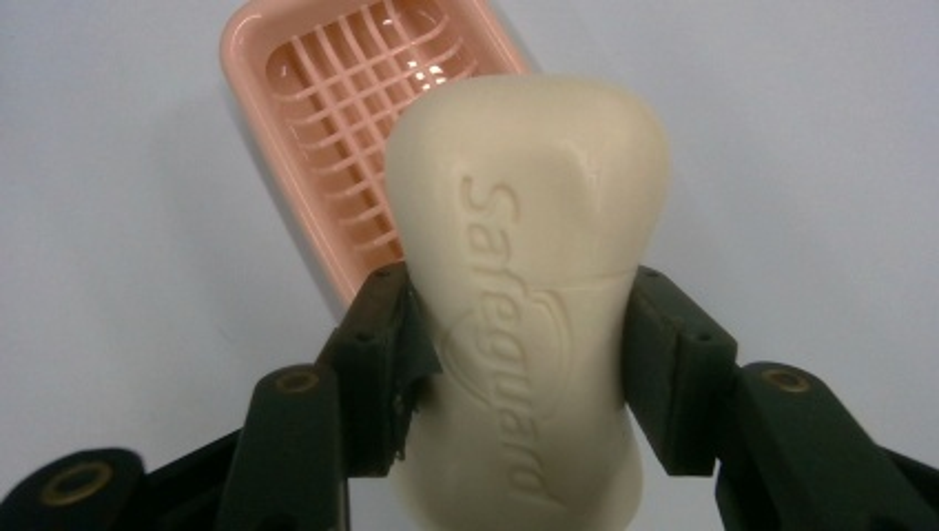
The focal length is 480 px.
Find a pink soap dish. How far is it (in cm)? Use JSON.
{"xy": [355, 122], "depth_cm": 16.7}
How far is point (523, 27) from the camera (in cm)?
19.0
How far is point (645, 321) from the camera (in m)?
0.08
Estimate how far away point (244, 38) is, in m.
0.15
